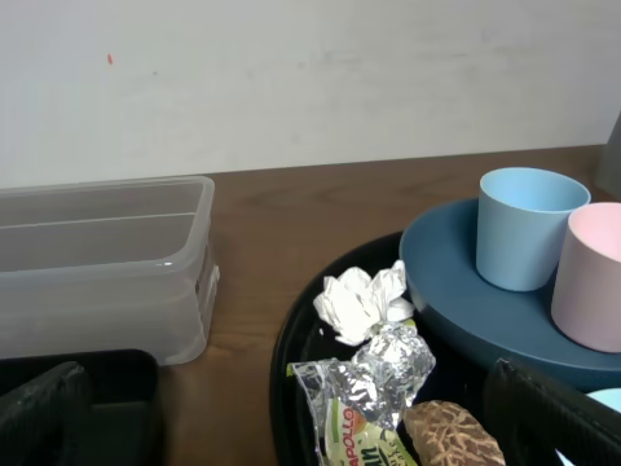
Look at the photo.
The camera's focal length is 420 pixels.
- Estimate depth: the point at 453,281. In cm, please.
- 36.8 cm
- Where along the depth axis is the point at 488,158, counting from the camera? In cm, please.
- 61.2 cm
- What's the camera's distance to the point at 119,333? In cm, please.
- 28.7 cm
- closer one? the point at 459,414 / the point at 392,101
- the point at 459,414
